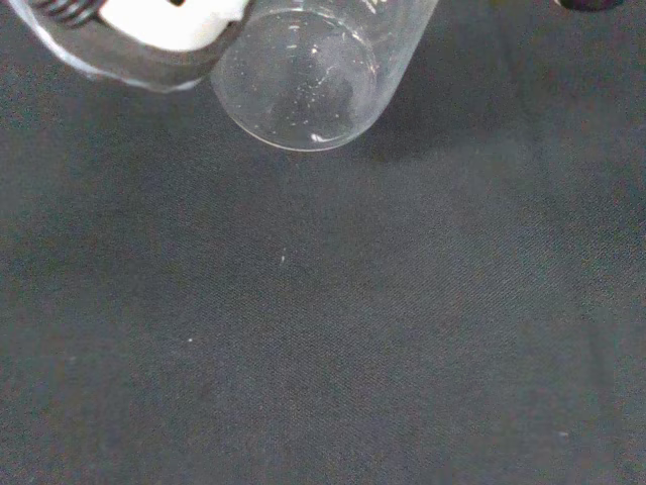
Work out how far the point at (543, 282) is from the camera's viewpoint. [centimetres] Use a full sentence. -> The point at (543, 282) appears at a camera distance of 19 cm.
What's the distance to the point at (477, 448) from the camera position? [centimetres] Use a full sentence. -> From the viewpoint of this photo, the point at (477, 448) is 17 cm away.
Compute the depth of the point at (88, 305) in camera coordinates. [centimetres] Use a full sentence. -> From the lens, the point at (88, 305) is about 19 cm away.
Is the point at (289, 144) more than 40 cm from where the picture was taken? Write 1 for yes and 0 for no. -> 0
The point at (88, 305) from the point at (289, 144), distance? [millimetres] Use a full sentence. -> The 3D distance between the point at (88, 305) and the point at (289, 144) comes to 85 mm.
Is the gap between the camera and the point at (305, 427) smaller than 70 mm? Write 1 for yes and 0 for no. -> 0
